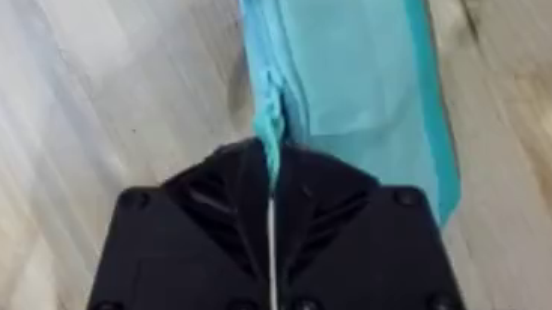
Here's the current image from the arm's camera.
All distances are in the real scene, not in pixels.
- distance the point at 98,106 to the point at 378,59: 19.7 centimeters
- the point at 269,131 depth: 20.8 centimeters
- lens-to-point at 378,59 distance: 22.8 centimeters
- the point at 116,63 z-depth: 33.4 centimeters
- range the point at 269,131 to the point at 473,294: 18.1 centimeters
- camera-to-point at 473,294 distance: 31.9 centimeters
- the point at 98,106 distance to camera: 34.8 centimeters
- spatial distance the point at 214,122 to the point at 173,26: 6.1 centimeters
